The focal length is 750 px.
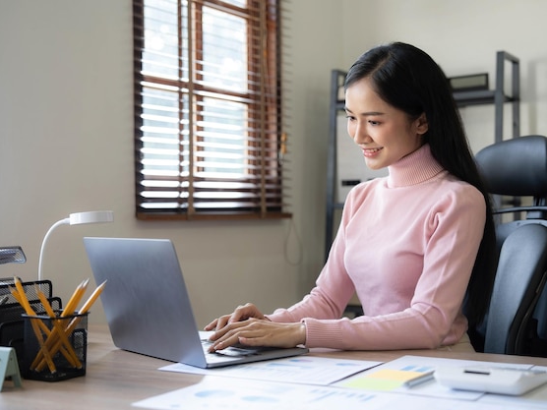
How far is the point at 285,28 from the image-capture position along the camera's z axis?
381 centimetres

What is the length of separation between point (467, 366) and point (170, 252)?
488 mm

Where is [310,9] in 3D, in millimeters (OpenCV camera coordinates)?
(195, -1037, 3994)

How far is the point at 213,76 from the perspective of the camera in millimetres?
3394

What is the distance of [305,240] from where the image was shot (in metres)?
3.97

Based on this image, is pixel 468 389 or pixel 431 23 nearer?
pixel 468 389

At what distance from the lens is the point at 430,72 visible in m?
1.66

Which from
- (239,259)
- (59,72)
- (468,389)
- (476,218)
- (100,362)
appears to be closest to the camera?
(468,389)

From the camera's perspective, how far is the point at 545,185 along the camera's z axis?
1.93 m

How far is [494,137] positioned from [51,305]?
2.83 m

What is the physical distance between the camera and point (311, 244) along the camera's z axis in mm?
4020

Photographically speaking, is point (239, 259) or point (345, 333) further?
point (239, 259)

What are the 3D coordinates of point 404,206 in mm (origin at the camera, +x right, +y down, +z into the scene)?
(296, 4, 1698)

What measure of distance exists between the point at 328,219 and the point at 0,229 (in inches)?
71.3

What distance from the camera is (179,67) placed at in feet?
10.4

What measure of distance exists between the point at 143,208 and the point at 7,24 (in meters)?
0.87

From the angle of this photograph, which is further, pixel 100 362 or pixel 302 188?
pixel 302 188

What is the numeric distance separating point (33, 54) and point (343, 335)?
167 cm

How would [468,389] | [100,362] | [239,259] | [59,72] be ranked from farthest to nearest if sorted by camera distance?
[239,259] > [59,72] > [100,362] > [468,389]

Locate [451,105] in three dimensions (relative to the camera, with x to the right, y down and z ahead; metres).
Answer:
(0.39, -0.22, 1.67)

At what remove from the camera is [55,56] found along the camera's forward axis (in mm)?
2624

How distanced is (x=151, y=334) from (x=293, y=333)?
10.1 inches

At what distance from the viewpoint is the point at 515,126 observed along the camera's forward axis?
365cm
